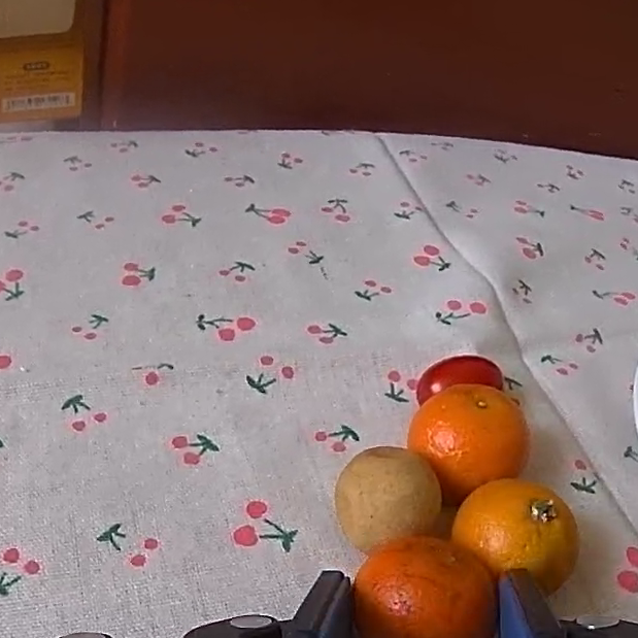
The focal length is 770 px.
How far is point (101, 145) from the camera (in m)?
0.30
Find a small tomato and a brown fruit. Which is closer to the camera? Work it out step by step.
Small tomato: at (458, 373), depth ≈ 21.9 cm
Brown fruit: at (388, 499), depth ≈ 17.3 cm
Comparison: 17.3 < 21.9
Closer: brown fruit
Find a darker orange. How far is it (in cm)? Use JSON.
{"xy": [426, 605], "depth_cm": 14.6}
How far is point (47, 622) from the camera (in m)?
0.15
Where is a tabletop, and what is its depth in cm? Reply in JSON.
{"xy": [18, 360], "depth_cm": 20.1}
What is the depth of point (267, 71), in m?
0.36
